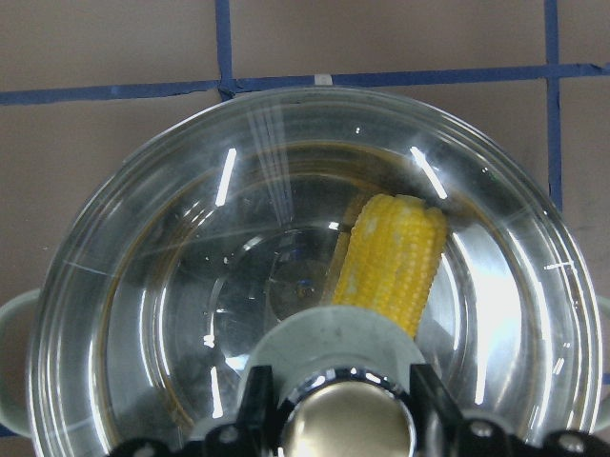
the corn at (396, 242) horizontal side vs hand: Right.
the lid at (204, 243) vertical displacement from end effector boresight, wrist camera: Up 3.7 centimetres.
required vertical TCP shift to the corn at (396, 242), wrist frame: Up 4.2 centimetres.
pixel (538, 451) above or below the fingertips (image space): Below.
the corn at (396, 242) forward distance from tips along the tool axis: 7.8 centimetres.
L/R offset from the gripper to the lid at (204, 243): Left 7.4 centimetres.
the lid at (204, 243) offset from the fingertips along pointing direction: 11.0 centimetres.
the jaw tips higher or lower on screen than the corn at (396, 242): Lower.
